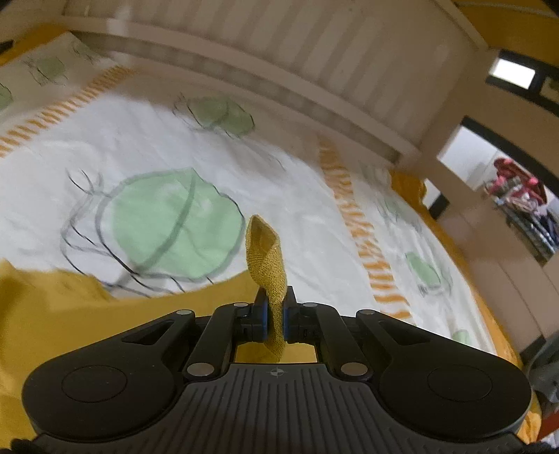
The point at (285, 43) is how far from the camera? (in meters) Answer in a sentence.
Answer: The point at (285, 43) has a depth from the camera of 0.822 meters.
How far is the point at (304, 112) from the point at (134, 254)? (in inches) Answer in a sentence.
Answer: In the real scene, the point at (304, 112) and the point at (134, 254) are separated by 37.3 inches, point to point.
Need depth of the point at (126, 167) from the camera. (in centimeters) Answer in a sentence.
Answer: The point at (126, 167) lies at roughly 41.5 centimeters from the camera.
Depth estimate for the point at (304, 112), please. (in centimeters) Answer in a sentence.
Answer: The camera sees the point at (304, 112) at a depth of 101.5 centimeters.
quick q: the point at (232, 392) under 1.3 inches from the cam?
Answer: no
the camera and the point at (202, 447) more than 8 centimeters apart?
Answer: no
